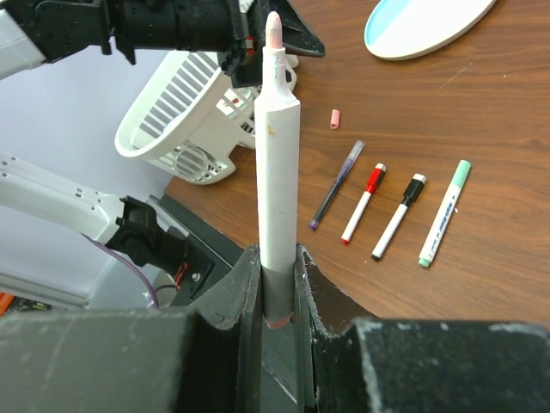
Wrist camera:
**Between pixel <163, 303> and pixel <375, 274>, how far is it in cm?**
40.2

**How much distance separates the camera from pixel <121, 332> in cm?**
3.3

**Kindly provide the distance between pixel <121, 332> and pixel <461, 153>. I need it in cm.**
41.3

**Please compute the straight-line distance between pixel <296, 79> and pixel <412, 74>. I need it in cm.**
24.1

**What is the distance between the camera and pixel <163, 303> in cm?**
60.5

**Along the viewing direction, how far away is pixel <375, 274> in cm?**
37.7

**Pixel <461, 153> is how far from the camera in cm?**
37.6

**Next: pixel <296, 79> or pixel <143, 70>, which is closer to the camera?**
pixel <296, 79>

